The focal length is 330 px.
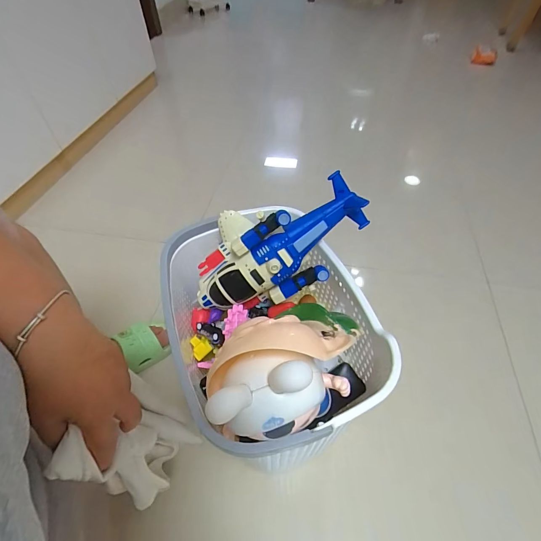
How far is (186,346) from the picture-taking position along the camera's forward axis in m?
0.495

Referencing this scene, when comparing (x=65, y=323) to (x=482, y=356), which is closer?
(x=65, y=323)

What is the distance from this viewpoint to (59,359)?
0.256m

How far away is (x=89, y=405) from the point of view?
0.266 metres

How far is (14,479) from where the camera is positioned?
198 mm

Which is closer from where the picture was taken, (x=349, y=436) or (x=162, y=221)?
(x=349, y=436)

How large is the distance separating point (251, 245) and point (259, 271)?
39 millimetres

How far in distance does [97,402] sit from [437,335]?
0.801 metres

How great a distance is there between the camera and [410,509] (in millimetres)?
707

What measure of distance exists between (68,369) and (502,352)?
88.5 cm

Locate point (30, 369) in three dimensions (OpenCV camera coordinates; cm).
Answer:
(-18.0, 7.4, 24.8)

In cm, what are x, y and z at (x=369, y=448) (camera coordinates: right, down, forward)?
(24.3, 43.7, 80.8)

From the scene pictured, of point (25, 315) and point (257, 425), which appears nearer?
point (25, 315)

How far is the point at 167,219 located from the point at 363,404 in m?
0.993

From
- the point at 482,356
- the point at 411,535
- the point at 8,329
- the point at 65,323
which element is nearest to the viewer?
the point at 8,329

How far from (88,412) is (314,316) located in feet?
0.763

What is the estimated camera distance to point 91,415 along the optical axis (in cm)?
26.8

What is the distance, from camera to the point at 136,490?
427 mm

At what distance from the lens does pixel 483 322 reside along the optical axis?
809 mm

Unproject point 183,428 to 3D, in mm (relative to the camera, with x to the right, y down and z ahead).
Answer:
(-132, 240, 498)

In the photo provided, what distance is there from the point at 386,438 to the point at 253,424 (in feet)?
2.179

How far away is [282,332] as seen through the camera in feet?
0.994

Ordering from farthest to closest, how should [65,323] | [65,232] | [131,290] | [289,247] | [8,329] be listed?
[131,290]
[65,232]
[289,247]
[65,323]
[8,329]
